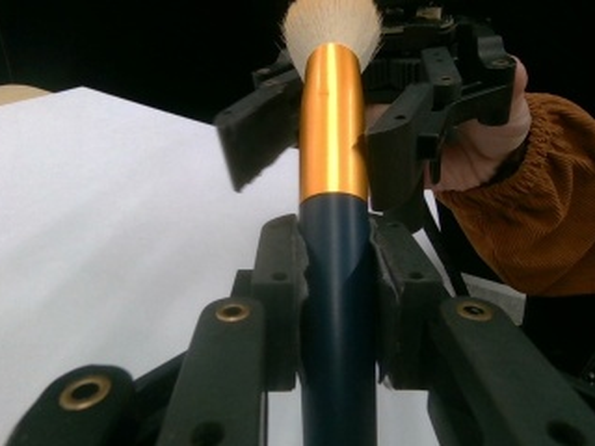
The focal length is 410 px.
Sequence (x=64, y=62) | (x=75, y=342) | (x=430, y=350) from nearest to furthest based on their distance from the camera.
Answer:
(x=430, y=350)
(x=75, y=342)
(x=64, y=62)

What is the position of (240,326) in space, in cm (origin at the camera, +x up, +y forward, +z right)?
(-1.6, 6.4, -0.9)

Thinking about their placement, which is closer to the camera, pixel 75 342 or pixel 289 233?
pixel 289 233

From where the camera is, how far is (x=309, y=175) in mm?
89

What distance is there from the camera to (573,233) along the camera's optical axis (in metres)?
0.262

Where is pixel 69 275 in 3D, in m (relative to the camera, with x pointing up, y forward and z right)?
(-0.032, 0.244, -0.139)

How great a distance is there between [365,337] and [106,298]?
204 millimetres

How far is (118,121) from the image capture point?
1.556 feet

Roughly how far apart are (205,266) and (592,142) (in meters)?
0.259

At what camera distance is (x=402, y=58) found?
17.5 cm

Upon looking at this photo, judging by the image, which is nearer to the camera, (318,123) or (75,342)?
(318,123)

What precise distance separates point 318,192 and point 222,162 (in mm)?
372

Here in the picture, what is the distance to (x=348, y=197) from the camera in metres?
0.084

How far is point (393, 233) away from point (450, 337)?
1.22 inches

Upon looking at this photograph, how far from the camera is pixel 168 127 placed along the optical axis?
49.3cm

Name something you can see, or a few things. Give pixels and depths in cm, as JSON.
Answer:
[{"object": "brush", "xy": [331, 175], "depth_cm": 8.6}]

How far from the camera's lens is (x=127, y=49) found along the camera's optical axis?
102.3 centimetres

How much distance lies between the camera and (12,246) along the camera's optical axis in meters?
0.254
